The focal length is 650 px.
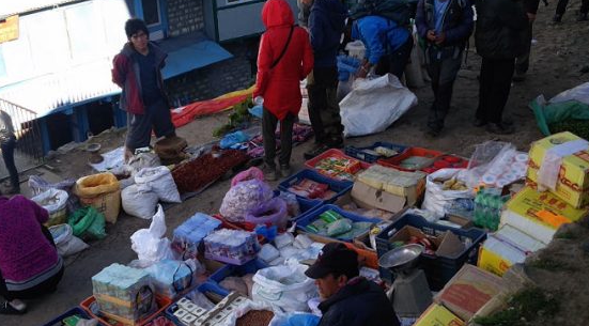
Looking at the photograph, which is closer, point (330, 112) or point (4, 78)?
point (330, 112)

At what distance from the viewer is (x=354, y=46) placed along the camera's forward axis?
863 cm

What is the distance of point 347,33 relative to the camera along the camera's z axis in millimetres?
9714

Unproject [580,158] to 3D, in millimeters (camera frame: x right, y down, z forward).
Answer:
(1837, -27, 4188)

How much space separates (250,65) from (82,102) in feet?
18.6

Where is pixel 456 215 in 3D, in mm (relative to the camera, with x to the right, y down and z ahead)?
(1346, 434, 5413)

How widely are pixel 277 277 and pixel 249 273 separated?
634mm

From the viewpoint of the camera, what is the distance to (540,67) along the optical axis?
9.02 metres

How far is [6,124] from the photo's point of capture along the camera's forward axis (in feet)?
30.8

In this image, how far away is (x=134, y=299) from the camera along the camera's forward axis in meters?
4.63

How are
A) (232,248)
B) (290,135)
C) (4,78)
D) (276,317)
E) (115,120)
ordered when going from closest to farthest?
(276,317) < (232,248) < (290,135) < (4,78) < (115,120)

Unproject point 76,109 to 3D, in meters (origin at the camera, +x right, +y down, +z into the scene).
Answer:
(-5.17, -1.27, 15.55)

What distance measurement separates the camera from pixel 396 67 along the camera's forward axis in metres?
7.97

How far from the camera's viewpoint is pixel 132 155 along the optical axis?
7.45 meters

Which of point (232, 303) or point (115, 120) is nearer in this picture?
point (232, 303)

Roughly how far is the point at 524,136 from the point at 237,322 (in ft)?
13.4

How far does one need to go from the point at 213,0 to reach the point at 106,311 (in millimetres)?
13633

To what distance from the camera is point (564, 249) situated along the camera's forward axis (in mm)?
3358

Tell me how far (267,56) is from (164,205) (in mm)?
1906

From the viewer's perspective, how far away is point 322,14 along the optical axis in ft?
22.2

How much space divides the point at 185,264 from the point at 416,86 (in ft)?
15.6

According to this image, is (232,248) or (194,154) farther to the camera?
(194,154)

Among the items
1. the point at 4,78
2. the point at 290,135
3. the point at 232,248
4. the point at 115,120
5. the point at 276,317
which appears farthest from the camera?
the point at 115,120
